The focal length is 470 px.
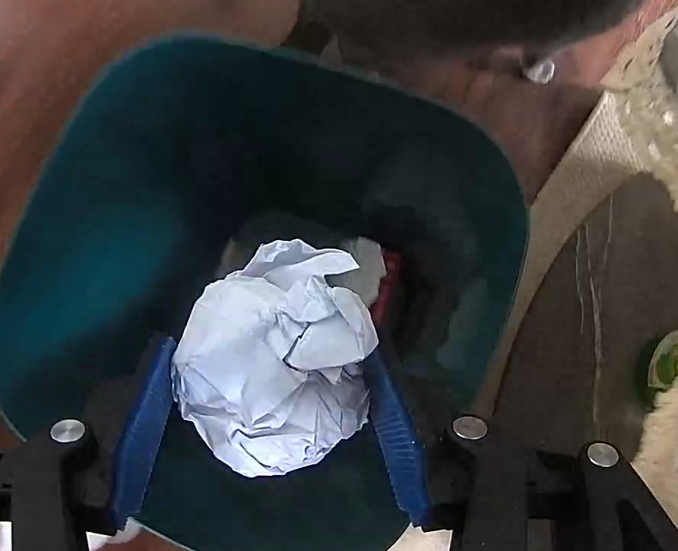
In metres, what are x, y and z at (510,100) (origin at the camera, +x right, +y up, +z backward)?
(0.205, 0.194, -0.490)

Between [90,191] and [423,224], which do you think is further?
[423,224]

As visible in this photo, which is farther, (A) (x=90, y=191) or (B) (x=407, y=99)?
(A) (x=90, y=191)

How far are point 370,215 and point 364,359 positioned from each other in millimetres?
267

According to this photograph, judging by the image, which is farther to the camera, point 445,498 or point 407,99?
point 407,99

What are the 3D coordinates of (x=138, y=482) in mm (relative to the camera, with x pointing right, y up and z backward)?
(-38, -42, -80)

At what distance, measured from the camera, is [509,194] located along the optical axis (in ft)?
0.63

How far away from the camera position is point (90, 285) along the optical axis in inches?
10.53

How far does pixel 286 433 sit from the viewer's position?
0.10 m

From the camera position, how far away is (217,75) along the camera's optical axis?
0.737 feet

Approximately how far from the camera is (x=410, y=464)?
83mm

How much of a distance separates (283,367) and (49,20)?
71.2 cm

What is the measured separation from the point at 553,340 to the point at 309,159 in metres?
0.23

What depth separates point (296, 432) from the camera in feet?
0.34

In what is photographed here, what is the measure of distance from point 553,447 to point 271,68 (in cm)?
33.0

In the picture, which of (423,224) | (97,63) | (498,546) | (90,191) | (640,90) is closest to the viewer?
(498,546)

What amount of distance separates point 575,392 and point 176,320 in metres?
0.35

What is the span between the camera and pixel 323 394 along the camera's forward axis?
0.340ft

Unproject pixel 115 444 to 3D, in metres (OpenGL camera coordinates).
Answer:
(-0.041, -0.034, -0.078)

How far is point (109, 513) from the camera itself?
2.48 inches

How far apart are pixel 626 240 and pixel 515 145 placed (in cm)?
19.5

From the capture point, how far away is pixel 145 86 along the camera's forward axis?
0.718 feet

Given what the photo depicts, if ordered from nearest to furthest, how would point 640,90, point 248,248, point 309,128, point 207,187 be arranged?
point 640,90, point 309,128, point 207,187, point 248,248
